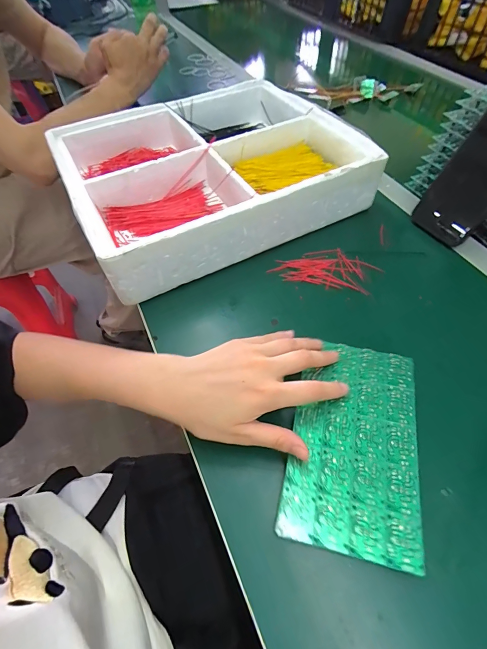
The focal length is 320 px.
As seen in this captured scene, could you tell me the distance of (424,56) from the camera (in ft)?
2.876

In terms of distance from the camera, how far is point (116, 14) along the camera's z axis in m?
1.042

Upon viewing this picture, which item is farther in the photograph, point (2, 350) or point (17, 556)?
point (2, 350)

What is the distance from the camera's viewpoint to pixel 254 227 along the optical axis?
382 millimetres

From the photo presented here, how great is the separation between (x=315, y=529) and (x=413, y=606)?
79 millimetres

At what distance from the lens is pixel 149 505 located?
34.3 centimetres

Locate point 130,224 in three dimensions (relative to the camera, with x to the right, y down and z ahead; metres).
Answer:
(-0.150, -0.133, 0.428)

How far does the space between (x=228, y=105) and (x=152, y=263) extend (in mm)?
380

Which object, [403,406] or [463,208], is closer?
[403,406]

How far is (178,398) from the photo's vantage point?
253 mm

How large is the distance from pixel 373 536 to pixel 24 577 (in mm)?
233

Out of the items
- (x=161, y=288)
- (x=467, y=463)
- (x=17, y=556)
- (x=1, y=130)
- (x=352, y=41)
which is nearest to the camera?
(x=17, y=556)

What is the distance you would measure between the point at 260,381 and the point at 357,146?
37.0cm

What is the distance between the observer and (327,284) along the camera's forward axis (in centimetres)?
39.0

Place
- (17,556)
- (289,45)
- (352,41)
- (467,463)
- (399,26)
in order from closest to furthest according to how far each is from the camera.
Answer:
(17,556), (467,463), (399,26), (352,41), (289,45)

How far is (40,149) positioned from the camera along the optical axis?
55.5 cm

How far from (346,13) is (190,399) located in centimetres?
128.1

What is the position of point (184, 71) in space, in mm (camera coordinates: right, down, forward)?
(-147, -626, 796)

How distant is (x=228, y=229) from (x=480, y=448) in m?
0.325

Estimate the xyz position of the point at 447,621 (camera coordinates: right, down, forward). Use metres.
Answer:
(0.138, 0.202, 0.219)

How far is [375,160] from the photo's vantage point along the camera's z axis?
0.404 meters

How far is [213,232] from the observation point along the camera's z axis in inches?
13.99

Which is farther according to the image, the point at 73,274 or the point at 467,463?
the point at 73,274
